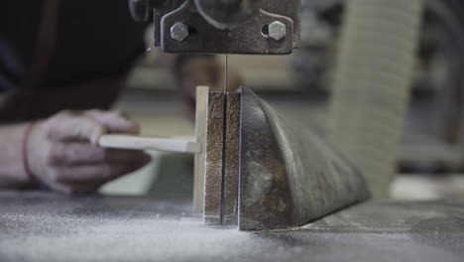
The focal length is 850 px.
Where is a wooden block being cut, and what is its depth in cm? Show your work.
Pixel: (214, 159)
Edge pixels: (211, 224), (216, 92)
Size in the image = sqrt((216 - 211)^2 + (224 - 92)^2) = 132 px
Physical size: about 12.5 cm
Depth = focal length * physical size / size in the image = 850 * 12.5 / 132 = 80.5 cm
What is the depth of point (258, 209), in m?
0.780
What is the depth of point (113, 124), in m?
1.020
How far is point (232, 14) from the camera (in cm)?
68.5
